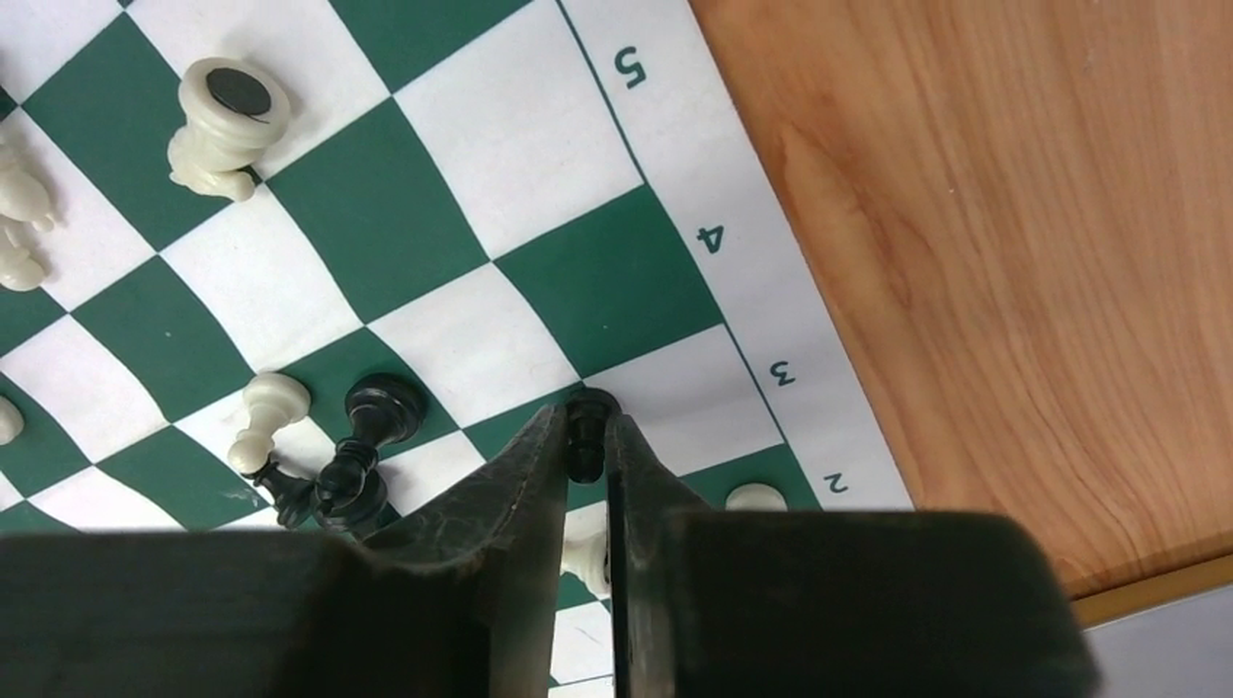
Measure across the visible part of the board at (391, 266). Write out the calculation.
Real size ≈ 17.9 cm
Opposite edges: (45, 266), (804, 266)
Size in the image = 804 − 45 = 759 px
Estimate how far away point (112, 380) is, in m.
0.17
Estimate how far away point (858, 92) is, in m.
0.11
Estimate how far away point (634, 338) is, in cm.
14.2
